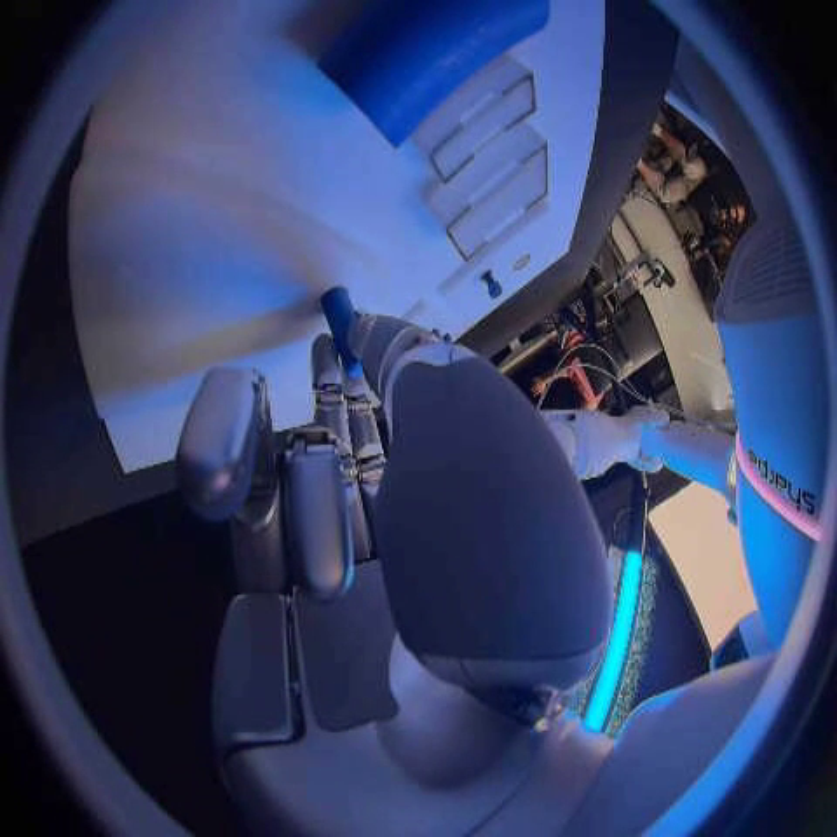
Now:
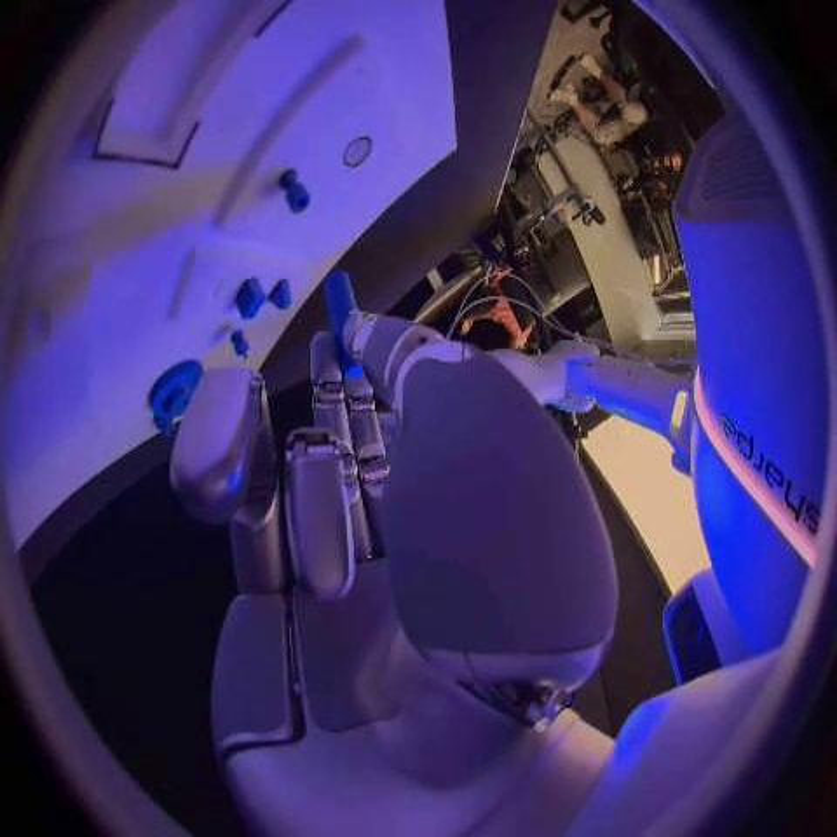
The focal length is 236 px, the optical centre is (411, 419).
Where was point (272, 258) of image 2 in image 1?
[451, 314]
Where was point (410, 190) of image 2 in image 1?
[534, 278]
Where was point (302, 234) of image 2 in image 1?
[472, 302]
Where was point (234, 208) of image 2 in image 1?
[456, 279]
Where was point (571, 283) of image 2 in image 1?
[643, 349]
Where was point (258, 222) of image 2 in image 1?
[460, 291]
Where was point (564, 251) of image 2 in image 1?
[635, 316]
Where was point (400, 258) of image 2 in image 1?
[508, 324]
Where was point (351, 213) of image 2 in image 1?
[500, 292]
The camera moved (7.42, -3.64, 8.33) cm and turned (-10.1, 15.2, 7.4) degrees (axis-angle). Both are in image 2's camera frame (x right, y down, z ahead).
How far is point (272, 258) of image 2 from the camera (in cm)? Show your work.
In image 1: (451, 314)
Lens distortion: too large to triangulate
Estimated depth ≈ 15.2 cm
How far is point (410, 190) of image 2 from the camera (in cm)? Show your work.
In image 1: (534, 278)
Lens distortion: too large to triangulate
Estimated depth ≈ 20.2 cm
